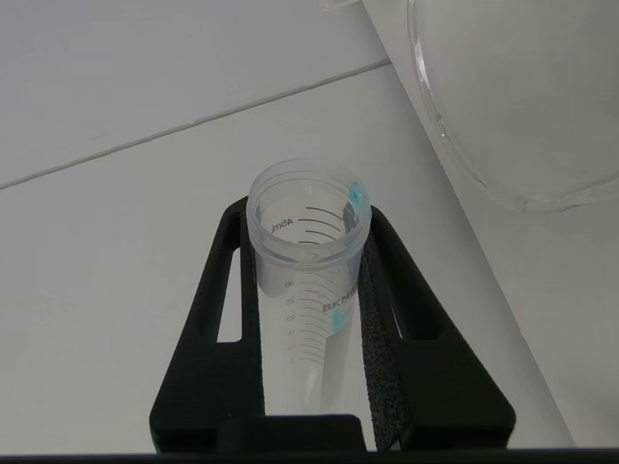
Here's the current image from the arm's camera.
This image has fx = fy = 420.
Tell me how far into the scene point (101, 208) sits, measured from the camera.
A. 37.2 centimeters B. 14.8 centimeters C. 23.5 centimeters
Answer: A.
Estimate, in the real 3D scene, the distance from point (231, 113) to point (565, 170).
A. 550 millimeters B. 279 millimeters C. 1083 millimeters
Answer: B.
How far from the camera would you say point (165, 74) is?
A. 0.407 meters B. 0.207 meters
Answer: A.
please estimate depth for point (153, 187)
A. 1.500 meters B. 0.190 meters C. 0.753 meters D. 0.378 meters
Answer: D.
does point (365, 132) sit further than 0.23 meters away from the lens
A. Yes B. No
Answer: A.
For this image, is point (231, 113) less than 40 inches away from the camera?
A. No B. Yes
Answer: B.
